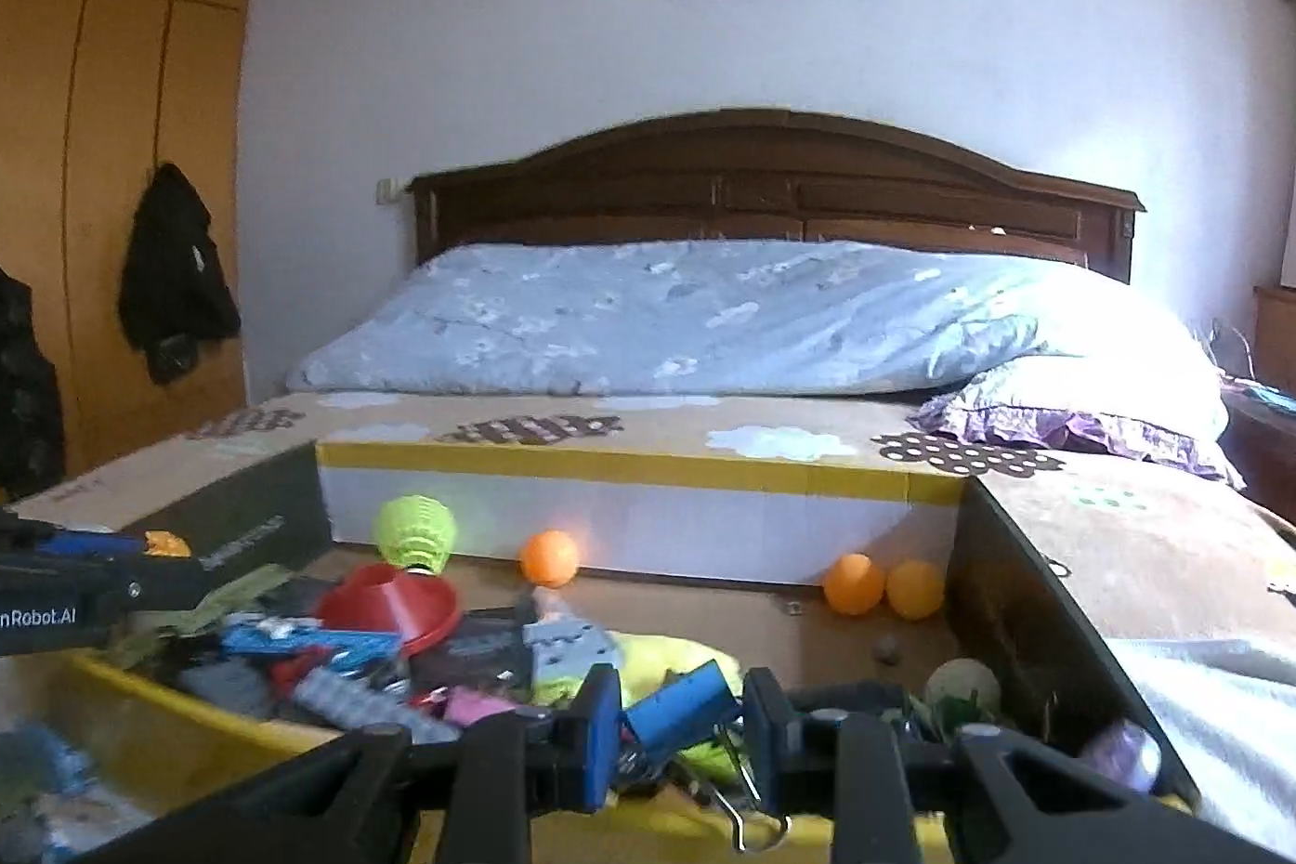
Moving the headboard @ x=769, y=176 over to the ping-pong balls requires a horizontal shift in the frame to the left.
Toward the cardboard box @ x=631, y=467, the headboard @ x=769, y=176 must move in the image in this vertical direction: down.
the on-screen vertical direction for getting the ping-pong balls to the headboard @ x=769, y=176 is up
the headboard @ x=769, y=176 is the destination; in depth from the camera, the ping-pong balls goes farther
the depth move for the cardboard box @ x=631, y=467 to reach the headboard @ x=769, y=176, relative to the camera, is farther
